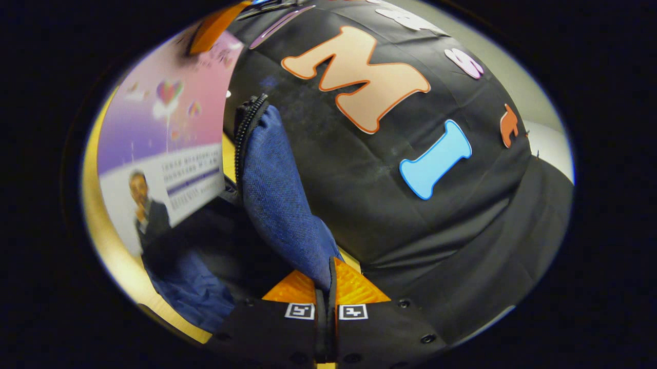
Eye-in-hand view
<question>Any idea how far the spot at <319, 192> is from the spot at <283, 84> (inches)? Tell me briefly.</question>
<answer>The Euclidean distance from the spot at <319, 192> to the spot at <283, 84> measures 16.5 in.</answer>
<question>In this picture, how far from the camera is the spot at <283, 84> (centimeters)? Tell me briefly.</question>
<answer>The estimated depth of the spot at <283, 84> from the camera is 40.1 cm.</answer>
